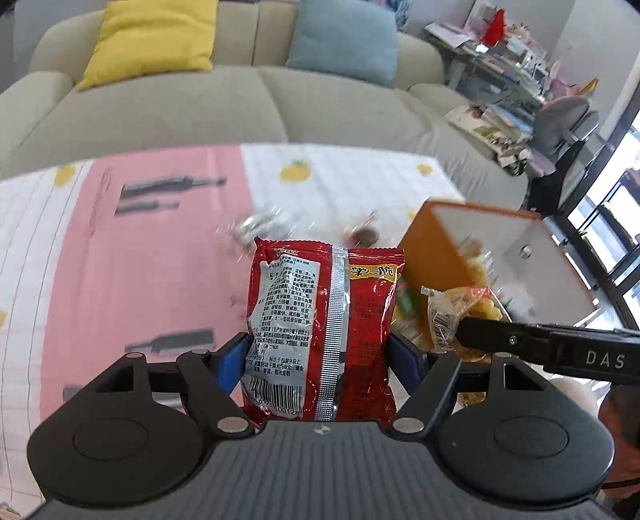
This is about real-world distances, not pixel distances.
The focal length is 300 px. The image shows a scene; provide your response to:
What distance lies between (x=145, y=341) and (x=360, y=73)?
1.146 meters

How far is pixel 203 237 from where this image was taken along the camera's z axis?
1.205 ft

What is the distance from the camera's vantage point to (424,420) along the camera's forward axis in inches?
2.41

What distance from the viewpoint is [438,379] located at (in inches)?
3.13

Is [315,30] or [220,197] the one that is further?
[315,30]

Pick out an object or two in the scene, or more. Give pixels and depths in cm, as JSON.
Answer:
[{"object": "red snack packet", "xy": [324, 320], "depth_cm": 13.4}, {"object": "sofa", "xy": [200, 104], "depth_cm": 59.2}]

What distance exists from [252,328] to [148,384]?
0.067m

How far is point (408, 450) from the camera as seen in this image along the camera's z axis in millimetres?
52

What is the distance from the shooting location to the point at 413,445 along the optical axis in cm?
5.3

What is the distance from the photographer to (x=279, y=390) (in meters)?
0.120

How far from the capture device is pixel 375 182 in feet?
1.809

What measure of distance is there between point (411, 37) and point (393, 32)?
0.850ft

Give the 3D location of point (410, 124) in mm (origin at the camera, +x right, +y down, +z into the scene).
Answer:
(270, -437, 805)

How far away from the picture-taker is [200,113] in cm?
56.9

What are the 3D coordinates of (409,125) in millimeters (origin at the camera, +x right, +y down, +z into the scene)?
(267, -430, 801)

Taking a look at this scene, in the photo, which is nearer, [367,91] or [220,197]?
[220,197]

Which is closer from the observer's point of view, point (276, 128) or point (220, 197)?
point (220, 197)

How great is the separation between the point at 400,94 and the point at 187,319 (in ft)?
3.641
